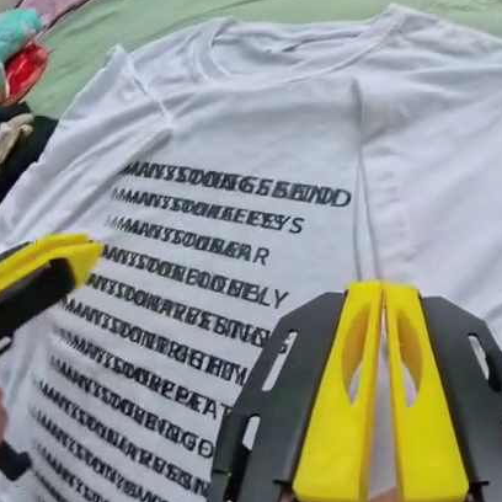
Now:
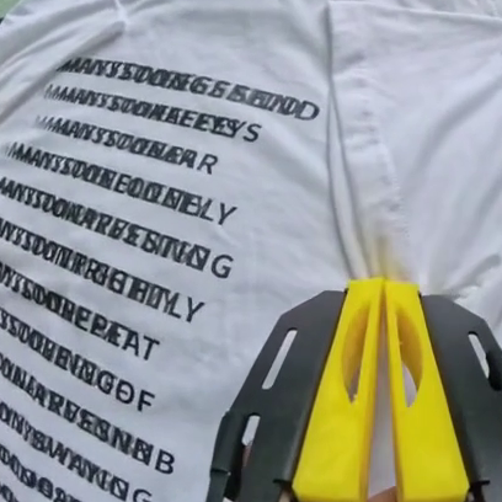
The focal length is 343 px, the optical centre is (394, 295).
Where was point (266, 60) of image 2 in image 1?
[300, 155]
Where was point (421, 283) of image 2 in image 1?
hidden
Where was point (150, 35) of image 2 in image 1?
[196, 137]
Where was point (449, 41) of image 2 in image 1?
[464, 106]
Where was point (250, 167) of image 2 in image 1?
[297, 257]
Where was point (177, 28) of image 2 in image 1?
[219, 130]
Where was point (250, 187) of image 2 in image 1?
[298, 274]
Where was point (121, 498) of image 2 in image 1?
out of view
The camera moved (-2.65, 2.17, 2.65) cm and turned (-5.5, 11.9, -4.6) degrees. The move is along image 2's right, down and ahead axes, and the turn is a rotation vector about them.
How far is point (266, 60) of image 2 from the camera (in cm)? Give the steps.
Same point in image 1: (300, 155)
Lens distortion: too large to triangulate
Estimated depth ~ 20.9 cm
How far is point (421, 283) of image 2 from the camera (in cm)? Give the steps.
Same point in image 1: hidden, so can't triangulate
Estimated depth ~ 18.9 cm
